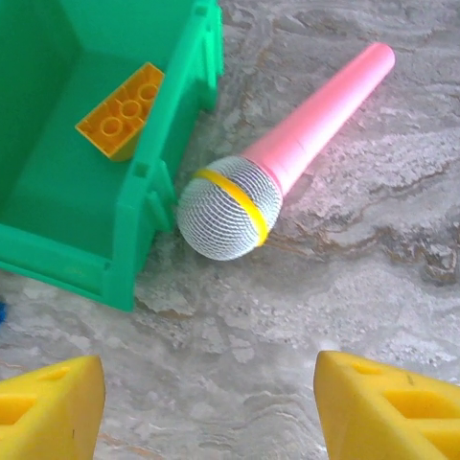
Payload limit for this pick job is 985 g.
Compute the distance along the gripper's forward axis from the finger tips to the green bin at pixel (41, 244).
Roughly 94 mm.

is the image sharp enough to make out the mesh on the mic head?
Yes, the mesh texture is visible even though the image is a bit soft overall.

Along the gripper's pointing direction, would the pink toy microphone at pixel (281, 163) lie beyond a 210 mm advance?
No.

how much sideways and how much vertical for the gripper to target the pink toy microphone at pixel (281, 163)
Right: 40 mm, then up: 19 mm.

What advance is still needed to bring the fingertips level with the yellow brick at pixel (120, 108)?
Roughly 170 mm.

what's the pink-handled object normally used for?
singing or speaking into

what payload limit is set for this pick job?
The payload limit is 985 g.

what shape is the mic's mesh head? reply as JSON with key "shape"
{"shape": "round"}

